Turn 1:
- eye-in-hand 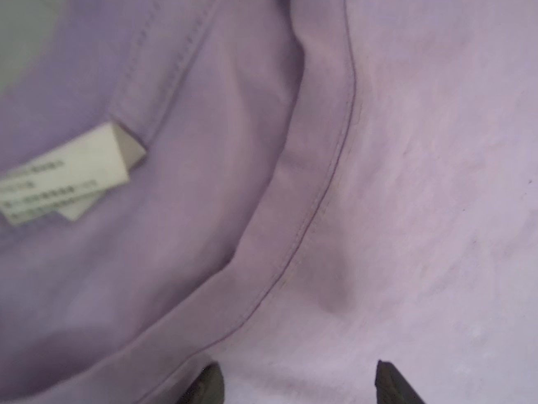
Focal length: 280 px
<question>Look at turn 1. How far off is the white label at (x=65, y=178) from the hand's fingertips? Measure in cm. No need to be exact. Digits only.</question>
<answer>9</answer>
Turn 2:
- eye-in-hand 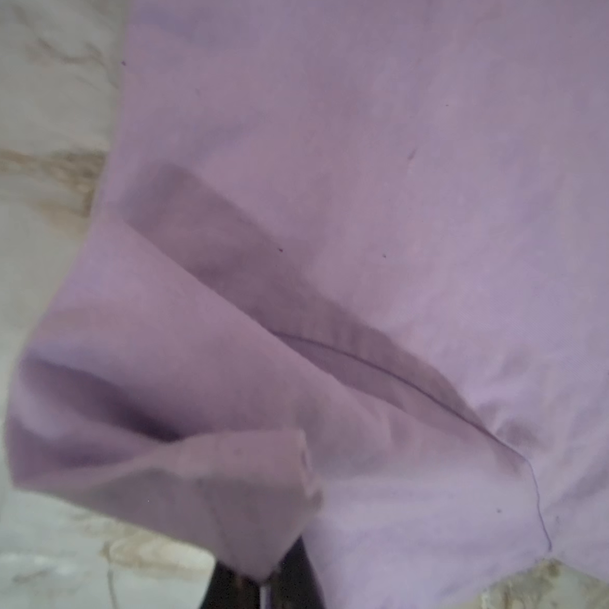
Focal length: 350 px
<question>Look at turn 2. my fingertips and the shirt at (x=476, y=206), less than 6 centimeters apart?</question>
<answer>No.</answer>
